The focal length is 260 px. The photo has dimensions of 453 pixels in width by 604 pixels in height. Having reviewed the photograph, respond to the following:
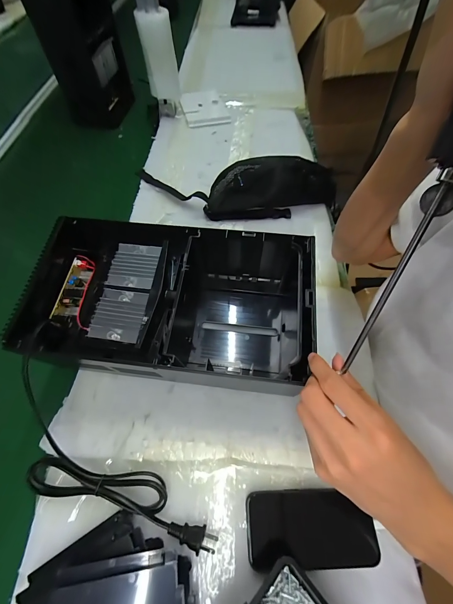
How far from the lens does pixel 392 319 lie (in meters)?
0.396

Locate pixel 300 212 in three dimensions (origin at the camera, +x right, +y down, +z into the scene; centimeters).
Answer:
(16.2, -19.8, 58.1)

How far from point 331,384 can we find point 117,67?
3.610 feet

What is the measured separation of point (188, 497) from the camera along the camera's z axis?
33.6 centimetres

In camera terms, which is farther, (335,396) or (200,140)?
(200,140)

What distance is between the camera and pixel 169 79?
74.2cm

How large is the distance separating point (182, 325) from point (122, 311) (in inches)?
4.93

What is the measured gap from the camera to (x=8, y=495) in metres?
0.530

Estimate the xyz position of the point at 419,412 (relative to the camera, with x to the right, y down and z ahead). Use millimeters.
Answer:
(230, 132, 314)

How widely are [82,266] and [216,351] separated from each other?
0.770ft

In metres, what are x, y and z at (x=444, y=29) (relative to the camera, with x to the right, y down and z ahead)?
(0.112, -0.141, 0.136)

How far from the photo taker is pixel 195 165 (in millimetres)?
668

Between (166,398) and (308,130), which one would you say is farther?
(308,130)

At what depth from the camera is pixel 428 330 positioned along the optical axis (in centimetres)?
30.9

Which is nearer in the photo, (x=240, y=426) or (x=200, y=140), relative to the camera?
(x=240, y=426)

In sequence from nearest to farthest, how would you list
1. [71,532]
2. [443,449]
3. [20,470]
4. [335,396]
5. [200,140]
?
[335,396] → [443,449] → [71,532] → [20,470] → [200,140]

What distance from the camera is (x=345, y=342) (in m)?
0.420

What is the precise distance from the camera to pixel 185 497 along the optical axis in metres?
0.336

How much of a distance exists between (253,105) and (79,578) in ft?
3.901

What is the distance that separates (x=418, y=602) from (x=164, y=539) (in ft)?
0.928

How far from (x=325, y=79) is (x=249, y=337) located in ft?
5.905

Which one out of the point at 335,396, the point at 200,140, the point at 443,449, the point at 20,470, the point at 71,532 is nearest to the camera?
the point at 335,396

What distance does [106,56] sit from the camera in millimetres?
769
